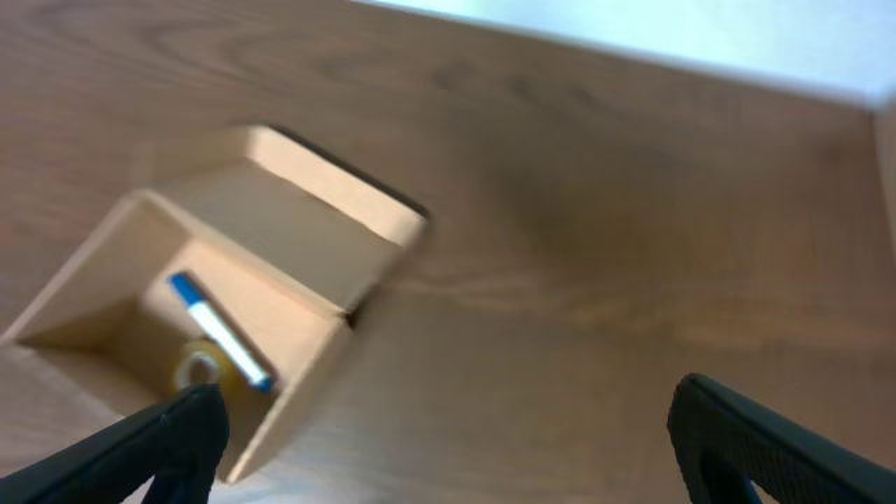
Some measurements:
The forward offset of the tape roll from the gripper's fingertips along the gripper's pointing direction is 25.4cm.
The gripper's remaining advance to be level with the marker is 27.9cm.
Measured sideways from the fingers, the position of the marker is 22.4cm left.
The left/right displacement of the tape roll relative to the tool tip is 21.8cm left.
